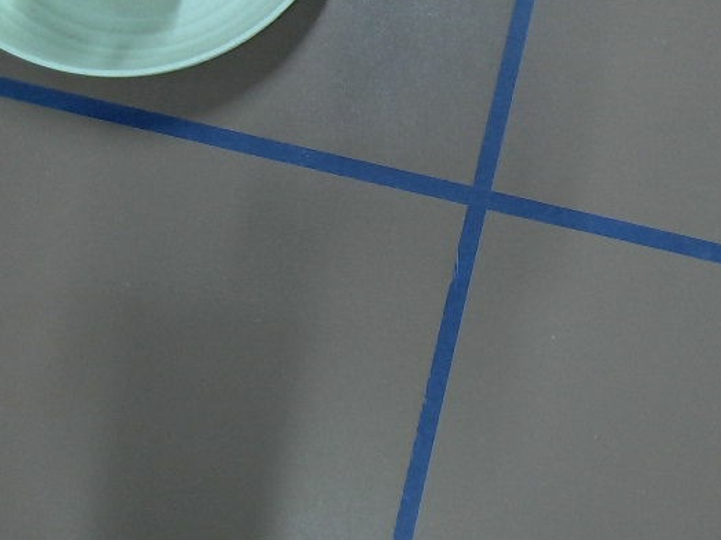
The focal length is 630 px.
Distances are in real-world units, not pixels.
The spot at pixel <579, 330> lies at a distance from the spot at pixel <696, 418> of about 78 millimetres.
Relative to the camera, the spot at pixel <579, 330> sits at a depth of 334 millimetres.
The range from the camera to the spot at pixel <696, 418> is 335 millimetres.
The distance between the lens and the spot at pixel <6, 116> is 323 millimetres.
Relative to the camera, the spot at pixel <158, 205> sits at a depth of 326 millimetres.
